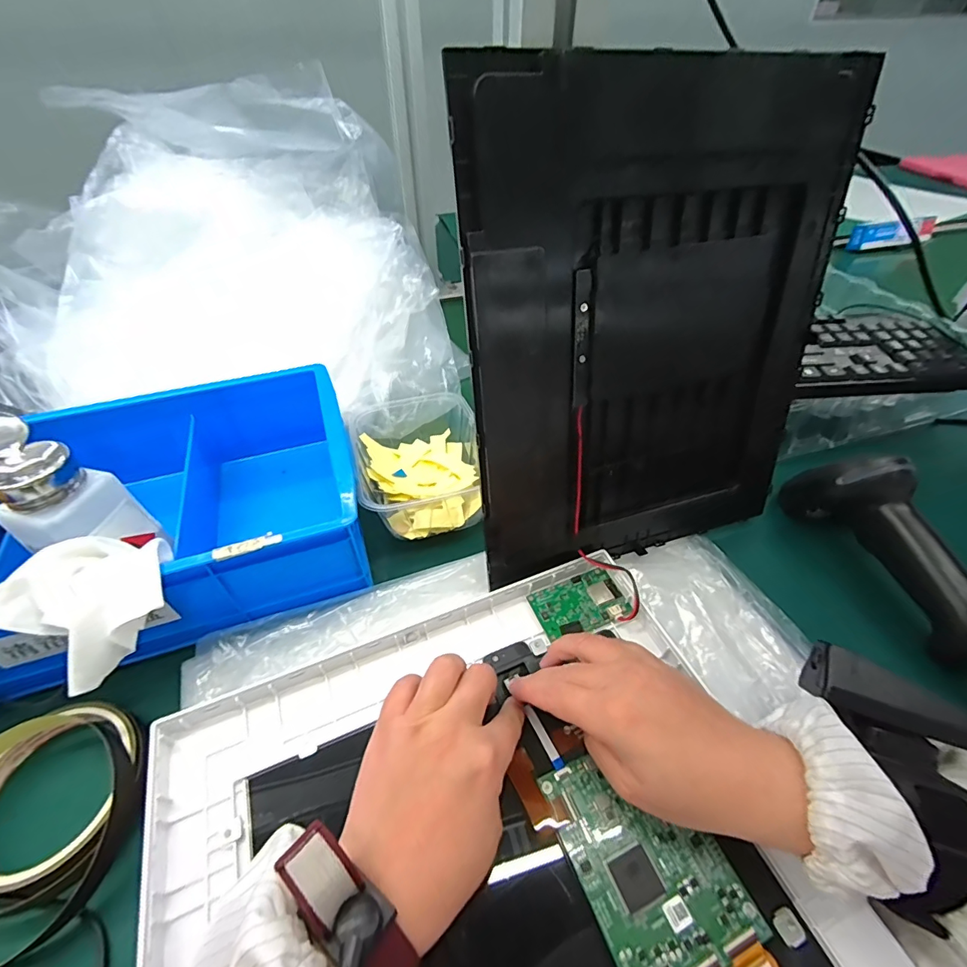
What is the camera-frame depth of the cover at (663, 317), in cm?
28.6
